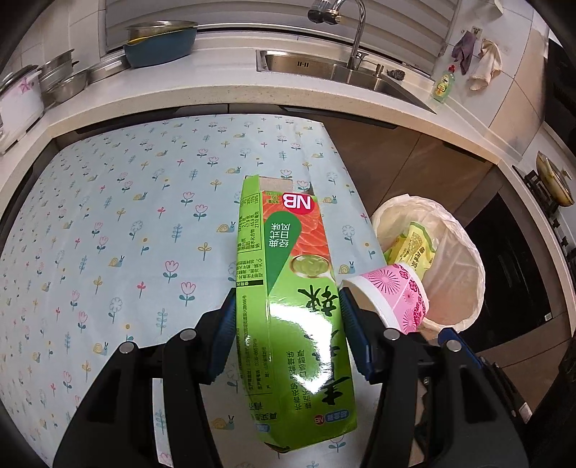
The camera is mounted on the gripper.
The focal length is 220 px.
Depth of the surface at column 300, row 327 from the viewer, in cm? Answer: 10.2 centimetres
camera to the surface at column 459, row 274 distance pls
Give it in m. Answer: 0.337 metres
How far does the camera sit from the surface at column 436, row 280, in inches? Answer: 15.6 inches
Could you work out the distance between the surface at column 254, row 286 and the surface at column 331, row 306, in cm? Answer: 4.1 centimetres
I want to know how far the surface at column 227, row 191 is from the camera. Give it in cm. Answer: 26.8 centimetres
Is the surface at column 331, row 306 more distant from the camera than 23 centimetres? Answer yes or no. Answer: No
